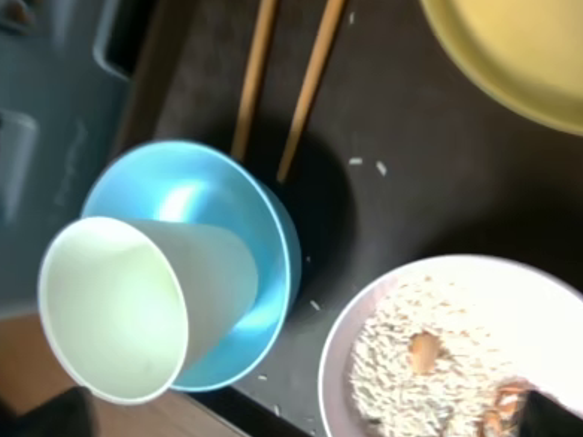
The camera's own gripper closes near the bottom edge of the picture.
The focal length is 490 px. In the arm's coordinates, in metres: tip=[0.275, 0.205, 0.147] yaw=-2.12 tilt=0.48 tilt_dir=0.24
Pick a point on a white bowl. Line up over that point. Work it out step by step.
White bowl: pixel (568, 352)
Going straight down, the gripper lands at: (405, 303)
Gap right in the image ≈ 0.066 m
Gap up in the image ≈ -0.012 m
Image right, in the arm's axes = (cos(yaw), sin(yaw)) = (cos(-2.12), sin(-2.12)) = (-0.522, -0.853)
Image up, in the arm's axes = (-sin(yaw), cos(yaw)) = (0.853, -0.522)
Move = gap right × image right + gap up × image up = 0.066 × (-0.522, -0.853) + (-0.012) × (0.853, -0.522) = (-0.045, -0.050) m
Target = tip + move = (0.275, 0.205) + (-0.045, -0.050) = (0.230, 0.155) m
Length of the move = √((-0.045)² + (-0.050)²) = 0.067 m
Lined up already (within 0.02 m)? 0.067 ≥ 0.02, so no
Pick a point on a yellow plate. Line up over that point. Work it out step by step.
Yellow plate: pixel (527, 38)
Going straight down, the gripper lands at: (405, 303)
Gap right in the image ≈ 0.047 m
Gap up in the image ≈ 0.117 m
Image right, in the arm's axes = (cos(yaw), sin(yaw)) = (cos(-2.12), sin(-2.12)) = (-0.522, -0.853)
Image up, in the arm's axes = (-sin(yaw), cos(yaw)) = (0.853, -0.522)
Move = gap right × image right + gap up × image up = 0.047 × (-0.522, -0.853) + 0.117 × (0.853, -0.522) = (0.075, -0.101) m
Target = tip + move = (0.275, 0.205) + (0.075, -0.101) = (0.350, 0.104) m
Length of the move = √(0.075² + (-0.101)²) = 0.126 m
Lined up already (within 0.02 m)? 0.126 ≥ 0.02, so no
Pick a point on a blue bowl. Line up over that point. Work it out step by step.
Blue bowl: pixel (172, 181)
Going straight down, the gripper lands at: (405, 303)
Gap right in the image ≈ -0.118 m
Gap up in the image ≈ 0.057 m
Image right, in the arm's axes = (cos(yaw), sin(yaw)) = (cos(-2.12), sin(-2.12)) = (-0.522, -0.853)
Image up, in the arm's axes = (-sin(yaw), cos(yaw)) = (0.853, -0.522)
Move = gap right × image right + gap up × image up = -0.118 × (-0.522, -0.853) + 0.057 × (0.853, -0.522) = (0.110, 0.071) m
Target = tip + move = (0.275, 0.205) + (0.110, 0.071) = (0.385, 0.276) m
Length of the move = √(0.110² + 0.071²) = 0.131 m
Lined up already (within 0.02 m)? 0.131 ≥ 0.02, so no
